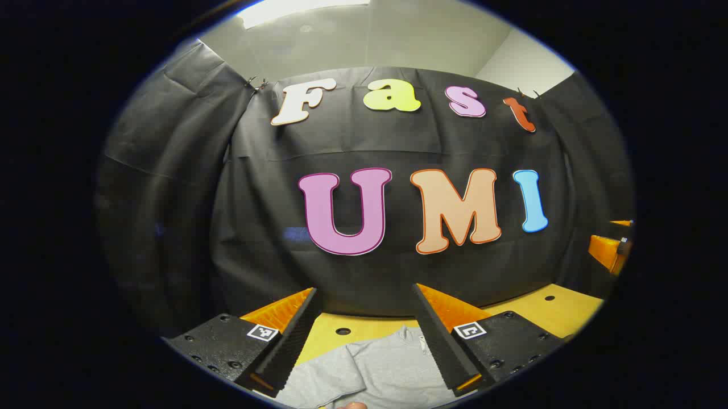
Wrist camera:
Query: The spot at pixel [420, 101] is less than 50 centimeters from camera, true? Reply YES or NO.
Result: NO.
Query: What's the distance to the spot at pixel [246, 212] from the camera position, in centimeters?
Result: Roughly 60.5 centimeters.
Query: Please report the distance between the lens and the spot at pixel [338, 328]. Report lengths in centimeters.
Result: Roughly 47.8 centimeters.
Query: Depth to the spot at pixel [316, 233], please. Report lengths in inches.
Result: Roughly 23.3 inches.
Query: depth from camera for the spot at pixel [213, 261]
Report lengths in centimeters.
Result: Roughly 53.5 centimeters.
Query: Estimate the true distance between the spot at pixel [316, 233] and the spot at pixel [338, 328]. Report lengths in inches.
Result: Roughly 15.3 inches.
